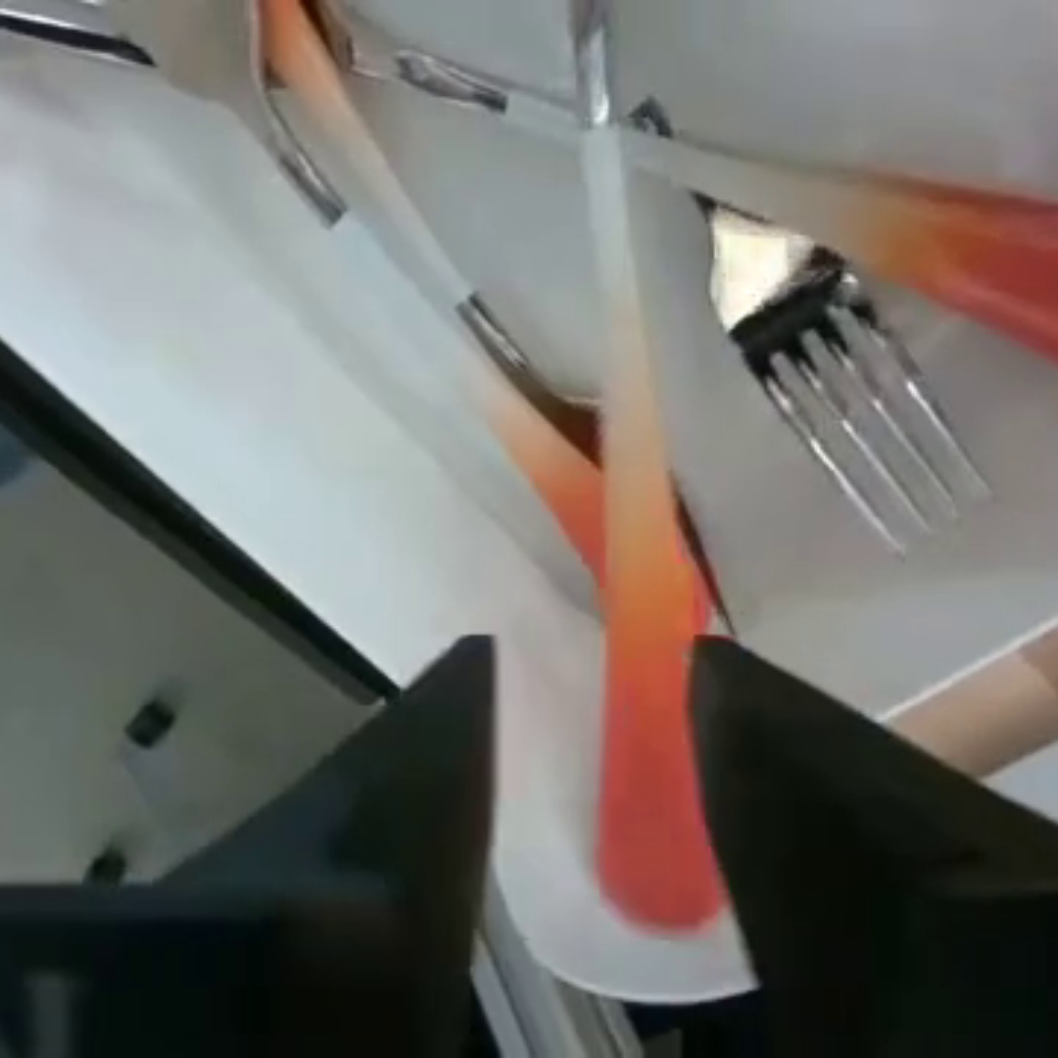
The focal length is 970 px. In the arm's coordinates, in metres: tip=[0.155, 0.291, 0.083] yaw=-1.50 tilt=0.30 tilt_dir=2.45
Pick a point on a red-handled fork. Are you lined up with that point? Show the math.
Red-handled fork: at (971, 298)
Where the gripper would land: (672, 411)
Error right in the image: about 0.044 m
Error up in the image: about 0.024 m
Image right, in the arm's axes = (cos(yaw), sin(yaw)) = (cos(-1.50), sin(-1.50)) = (0.071, -0.997)
Image up, in the arm's axes = (-sin(yaw), cos(yaw)) = (0.997, 0.071)
Move = error right * image right + error up * image up = 0.044 * (0.071, -0.997) + 0.024 * (0.997, 0.071) = (0.027, -0.042) m
New position = tip + move = (0.155, 0.291) + (0.027, -0.042) = (0.182, 0.249) m
Distance to move = sqrt(0.027^2 + (-0.042)^2) = 0.050 m
Lined up (within 0.02 m)? 0.050 >= 0.02, so no
